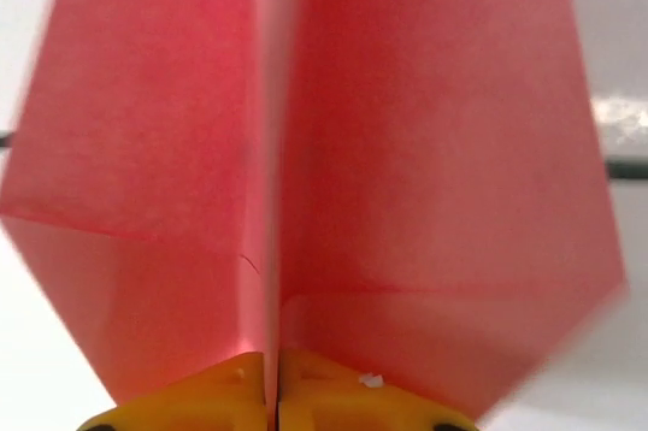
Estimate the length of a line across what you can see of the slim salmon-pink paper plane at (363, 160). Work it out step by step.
Real span ≈ 11.9 cm
Endpoints: (9, 160), (600, 160)
Span in pixels = 600 − 9 = 591 px
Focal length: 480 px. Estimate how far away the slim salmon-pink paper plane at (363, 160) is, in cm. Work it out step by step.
Distance from the camera = focal length × real span ÷ span in pixels = 480 × 11.9 ÷ 591 = 9.7 cm
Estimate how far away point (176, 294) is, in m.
0.106
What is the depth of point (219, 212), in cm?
9.9
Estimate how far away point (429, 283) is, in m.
0.091
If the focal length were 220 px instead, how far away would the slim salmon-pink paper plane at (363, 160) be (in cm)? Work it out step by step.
Distance from the camera = focal length × real span ÷ span in pixels = 220 × 11.9 ÷ 591 = 4.4 cm
